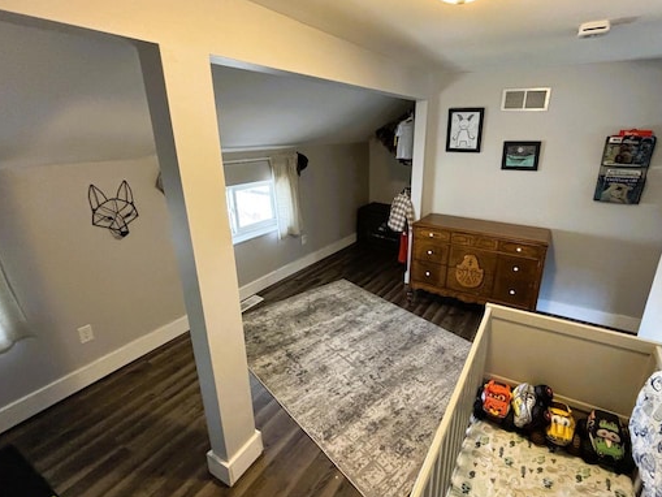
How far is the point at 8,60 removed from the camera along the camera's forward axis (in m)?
1.22

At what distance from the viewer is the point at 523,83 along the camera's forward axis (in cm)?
259

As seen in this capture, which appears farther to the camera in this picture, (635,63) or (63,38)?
(635,63)

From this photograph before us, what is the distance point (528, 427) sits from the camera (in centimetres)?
145

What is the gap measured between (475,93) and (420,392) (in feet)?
8.46

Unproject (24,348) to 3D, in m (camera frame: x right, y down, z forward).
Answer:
(-1.79, 0.58, 2.13)

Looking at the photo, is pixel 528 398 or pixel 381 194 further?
pixel 381 194

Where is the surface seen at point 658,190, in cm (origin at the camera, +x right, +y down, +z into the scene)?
(252, -45, 226)

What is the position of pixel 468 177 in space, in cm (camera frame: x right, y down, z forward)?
(137, -70, 307)

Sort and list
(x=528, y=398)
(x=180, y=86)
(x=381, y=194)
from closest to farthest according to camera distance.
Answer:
1. (x=180, y=86)
2. (x=528, y=398)
3. (x=381, y=194)

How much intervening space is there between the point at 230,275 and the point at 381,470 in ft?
4.20

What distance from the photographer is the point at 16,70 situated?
4.19 feet

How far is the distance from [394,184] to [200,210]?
375cm

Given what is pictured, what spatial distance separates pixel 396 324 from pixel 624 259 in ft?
6.54

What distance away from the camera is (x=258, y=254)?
3.59 m

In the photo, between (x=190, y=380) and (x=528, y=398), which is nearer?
(x=528, y=398)

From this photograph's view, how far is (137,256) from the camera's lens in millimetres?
2576

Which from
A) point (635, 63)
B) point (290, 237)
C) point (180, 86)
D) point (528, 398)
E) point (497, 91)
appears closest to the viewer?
point (180, 86)

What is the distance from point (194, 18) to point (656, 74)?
3.00 meters

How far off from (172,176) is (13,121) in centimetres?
93

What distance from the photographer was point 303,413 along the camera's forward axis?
209cm

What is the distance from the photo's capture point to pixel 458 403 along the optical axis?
125 cm

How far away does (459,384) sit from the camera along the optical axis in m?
1.27
